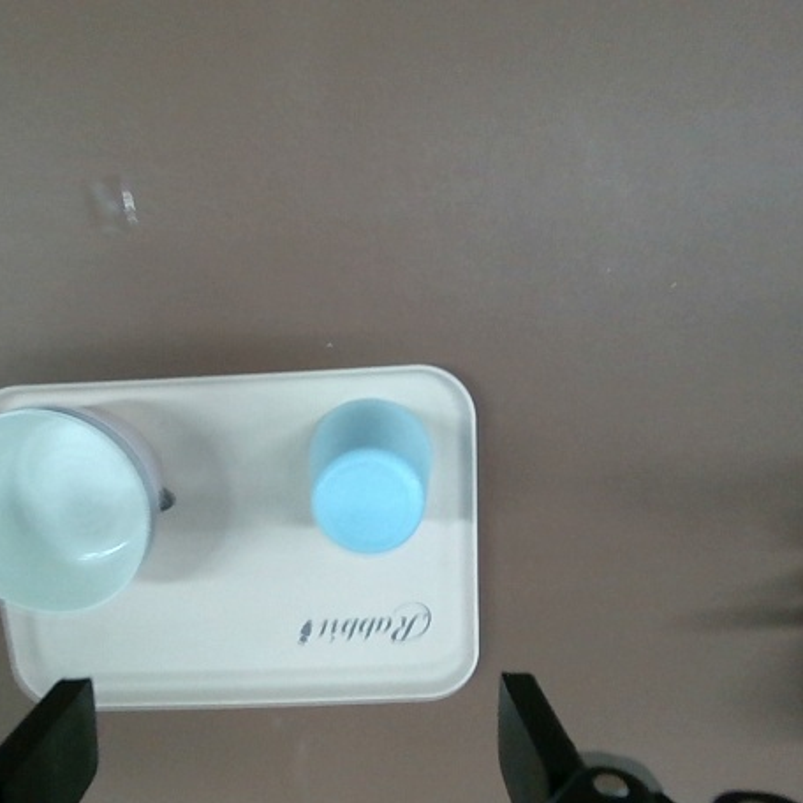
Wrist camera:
Right now, the tray near (250, 643) is 30 cm from the gripper tips.
Ignoring sideways offset, the white bowl near (43, 511) is ahead of the fingertips along the tool axis by 25 cm.
Taken left-right from the claw, the white bowl near (43, 511) is located 18 cm left.
